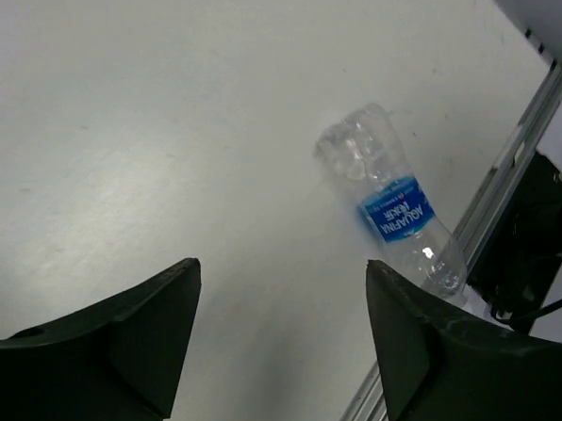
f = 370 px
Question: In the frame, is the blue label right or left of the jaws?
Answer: right

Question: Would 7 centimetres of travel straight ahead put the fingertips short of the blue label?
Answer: yes

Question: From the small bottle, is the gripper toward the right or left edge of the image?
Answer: left

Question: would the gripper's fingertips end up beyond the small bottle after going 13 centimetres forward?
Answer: no

